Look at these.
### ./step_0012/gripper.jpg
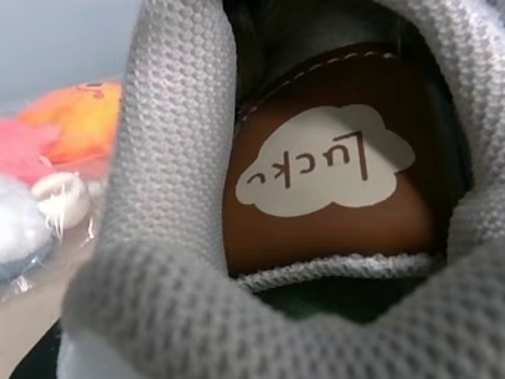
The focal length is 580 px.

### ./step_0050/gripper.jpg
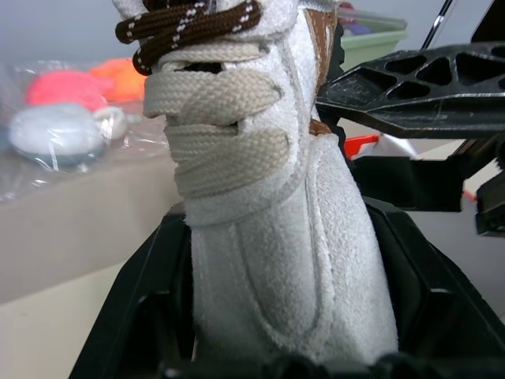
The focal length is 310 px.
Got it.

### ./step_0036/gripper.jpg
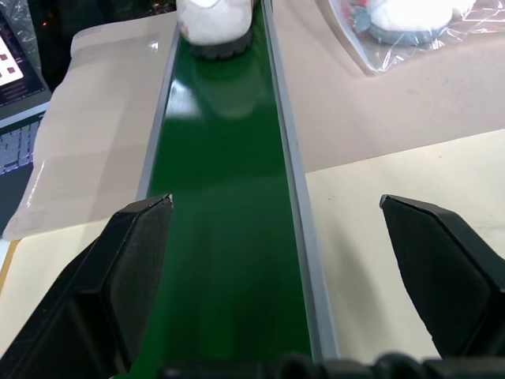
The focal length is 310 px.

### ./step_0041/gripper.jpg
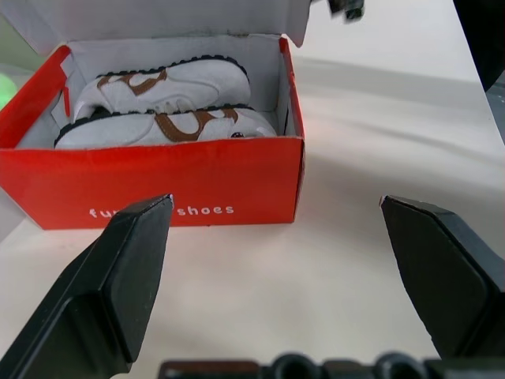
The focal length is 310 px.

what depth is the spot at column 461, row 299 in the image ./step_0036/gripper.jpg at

That's 0.067 m.

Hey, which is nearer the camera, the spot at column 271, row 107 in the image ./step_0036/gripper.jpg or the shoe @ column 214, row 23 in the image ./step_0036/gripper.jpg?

Should be the spot at column 271, row 107 in the image ./step_0036/gripper.jpg.

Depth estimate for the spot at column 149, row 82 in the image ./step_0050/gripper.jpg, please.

Approximately 0.063 m.

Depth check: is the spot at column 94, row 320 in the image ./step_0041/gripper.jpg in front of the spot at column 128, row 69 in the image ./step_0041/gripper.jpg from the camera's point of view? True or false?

true

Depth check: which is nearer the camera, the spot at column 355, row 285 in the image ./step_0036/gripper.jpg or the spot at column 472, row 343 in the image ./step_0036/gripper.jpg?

The spot at column 472, row 343 in the image ./step_0036/gripper.jpg is the nearer one.

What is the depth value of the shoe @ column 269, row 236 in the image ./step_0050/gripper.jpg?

0.056 m, roughly.

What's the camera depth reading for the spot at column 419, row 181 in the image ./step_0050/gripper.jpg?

Approximately 0.147 m.

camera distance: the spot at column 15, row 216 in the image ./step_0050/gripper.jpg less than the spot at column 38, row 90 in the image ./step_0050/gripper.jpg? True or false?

true

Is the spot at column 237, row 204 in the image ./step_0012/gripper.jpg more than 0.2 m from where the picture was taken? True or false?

false

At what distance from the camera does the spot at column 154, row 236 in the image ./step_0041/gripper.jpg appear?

Somewhere near 0.085 m.

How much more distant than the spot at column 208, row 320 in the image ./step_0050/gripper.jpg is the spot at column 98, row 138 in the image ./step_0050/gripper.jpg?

0.267 m more distance.

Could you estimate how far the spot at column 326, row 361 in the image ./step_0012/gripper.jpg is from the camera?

It's 0.054 m away.

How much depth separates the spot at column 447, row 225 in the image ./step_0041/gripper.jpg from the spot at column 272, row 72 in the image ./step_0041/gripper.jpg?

Roughly 0.212 m farther from the camera.

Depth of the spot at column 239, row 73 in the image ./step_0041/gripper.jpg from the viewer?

0.261 m.

